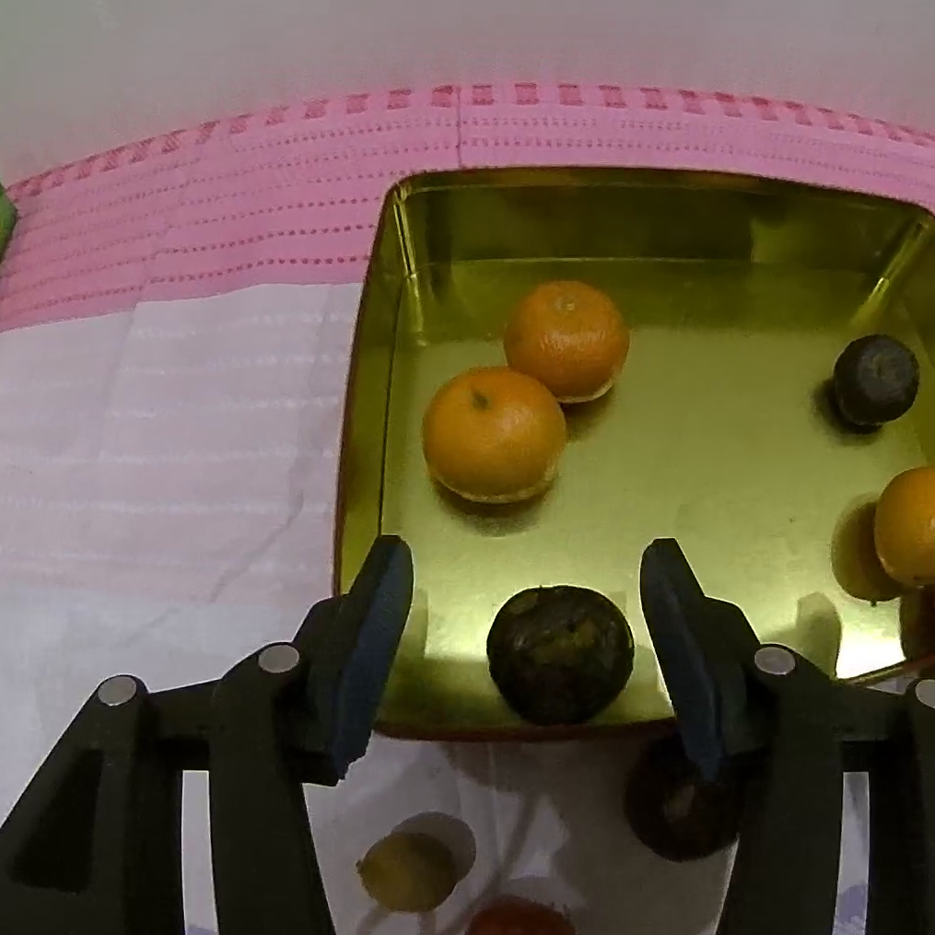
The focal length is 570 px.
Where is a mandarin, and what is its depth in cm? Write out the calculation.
Position in the image: (492, 428)
Edge pixels: (424, 414), (559, 456)
Size in the image = √((559 - 424)² + (456 - 414)²) = 141 px
Real size ≈ 4.1 cm
Depth = focal length · real size / size in the image = 570 · 4.1 / 141 = 16.6 cm
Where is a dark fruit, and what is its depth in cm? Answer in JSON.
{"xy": [558, 648], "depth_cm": 12.9}
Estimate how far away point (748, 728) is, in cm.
6.4
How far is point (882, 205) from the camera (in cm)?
19.8
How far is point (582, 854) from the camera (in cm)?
12.2
